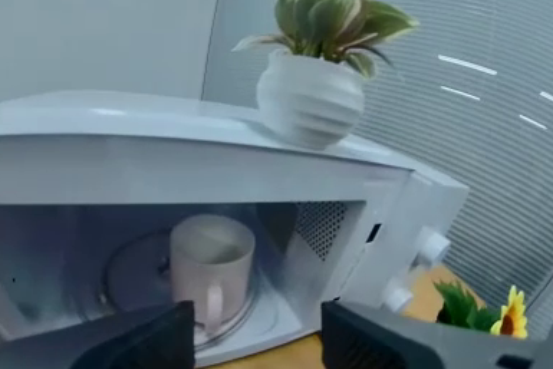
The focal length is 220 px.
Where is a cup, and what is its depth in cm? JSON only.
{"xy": [207, 279], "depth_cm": 16.9}
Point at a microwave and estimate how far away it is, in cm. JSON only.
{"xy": [96, 190], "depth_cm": 7.6}
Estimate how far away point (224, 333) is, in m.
0.208
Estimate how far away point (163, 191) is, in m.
0.090
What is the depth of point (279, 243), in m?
0.283
